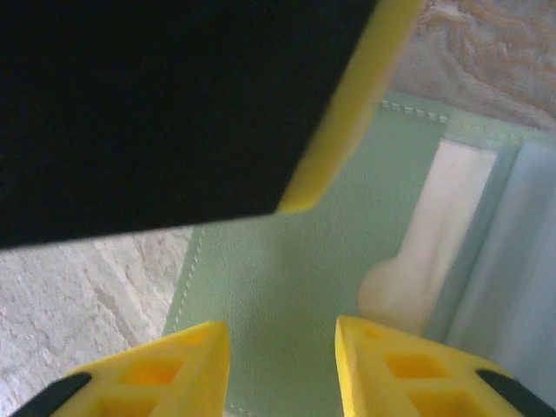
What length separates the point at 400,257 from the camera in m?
0.094

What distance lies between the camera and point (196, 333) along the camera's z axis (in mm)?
83

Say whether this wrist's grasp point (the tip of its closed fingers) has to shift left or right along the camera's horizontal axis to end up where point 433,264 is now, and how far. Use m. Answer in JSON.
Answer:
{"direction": "right", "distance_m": 0.041}

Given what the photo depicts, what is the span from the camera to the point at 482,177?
8.8 centimetres

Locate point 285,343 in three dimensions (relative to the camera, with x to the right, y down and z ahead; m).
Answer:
(0.002, 0.041, 0.103)

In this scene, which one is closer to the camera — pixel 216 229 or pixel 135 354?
pixel 135 354

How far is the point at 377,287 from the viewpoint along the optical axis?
9.5 centimetres

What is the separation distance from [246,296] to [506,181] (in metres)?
0.080

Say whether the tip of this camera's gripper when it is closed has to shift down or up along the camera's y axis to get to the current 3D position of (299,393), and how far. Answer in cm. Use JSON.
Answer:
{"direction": "down", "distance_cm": 2.0}

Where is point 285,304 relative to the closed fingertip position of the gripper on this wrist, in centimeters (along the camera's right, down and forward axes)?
(0.1, -0.6, 1.0)

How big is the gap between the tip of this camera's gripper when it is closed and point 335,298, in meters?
0.019

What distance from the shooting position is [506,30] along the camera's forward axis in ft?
0.288

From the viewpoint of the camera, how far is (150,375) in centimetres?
7.3

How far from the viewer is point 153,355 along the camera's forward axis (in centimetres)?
7.2

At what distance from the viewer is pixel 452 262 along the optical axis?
9.0 cm

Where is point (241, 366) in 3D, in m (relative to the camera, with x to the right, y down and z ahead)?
(-0.012, 0.050, 0.107)

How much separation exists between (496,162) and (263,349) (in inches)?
3.32

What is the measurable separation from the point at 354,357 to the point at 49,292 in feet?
0.399

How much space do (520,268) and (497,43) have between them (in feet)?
0.194

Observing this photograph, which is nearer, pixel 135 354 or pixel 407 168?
pixel 135 354

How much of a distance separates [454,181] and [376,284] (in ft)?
0.115

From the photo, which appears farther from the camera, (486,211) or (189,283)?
(189,283)

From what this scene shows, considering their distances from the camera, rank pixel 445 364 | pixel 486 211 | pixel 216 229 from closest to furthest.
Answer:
pixel 445 364, pixel 486 211, pixel 216 229

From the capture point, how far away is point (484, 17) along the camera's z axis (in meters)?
0.089

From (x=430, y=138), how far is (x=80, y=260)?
128mm

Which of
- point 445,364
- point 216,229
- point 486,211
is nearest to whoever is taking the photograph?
point 445,364

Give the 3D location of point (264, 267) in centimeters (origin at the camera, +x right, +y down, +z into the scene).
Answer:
(-0.5, 1.8, 10.5)
